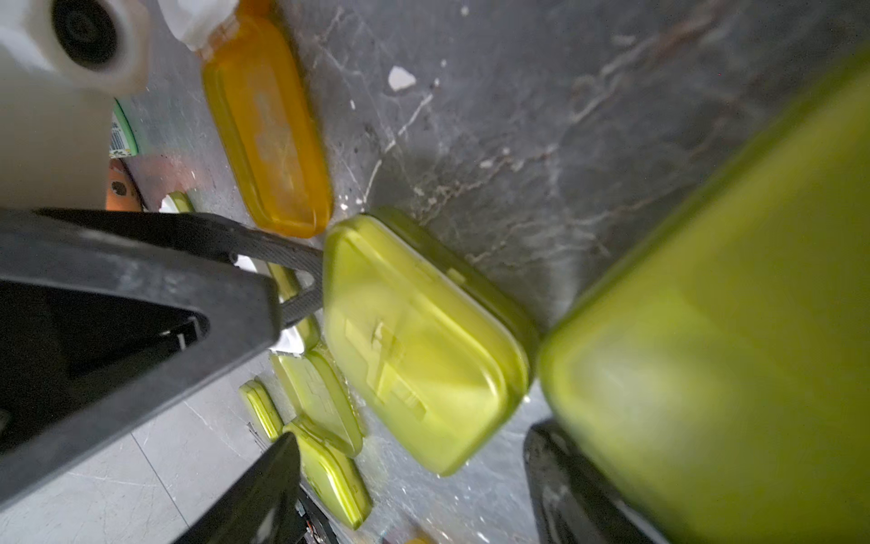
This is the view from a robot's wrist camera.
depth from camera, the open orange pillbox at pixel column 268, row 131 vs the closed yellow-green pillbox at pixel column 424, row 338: farther
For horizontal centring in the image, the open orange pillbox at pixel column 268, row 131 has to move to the right.
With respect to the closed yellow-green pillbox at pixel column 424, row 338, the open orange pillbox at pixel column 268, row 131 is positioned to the left in the frame.
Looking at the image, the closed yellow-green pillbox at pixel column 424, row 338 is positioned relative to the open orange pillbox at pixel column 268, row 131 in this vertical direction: down.
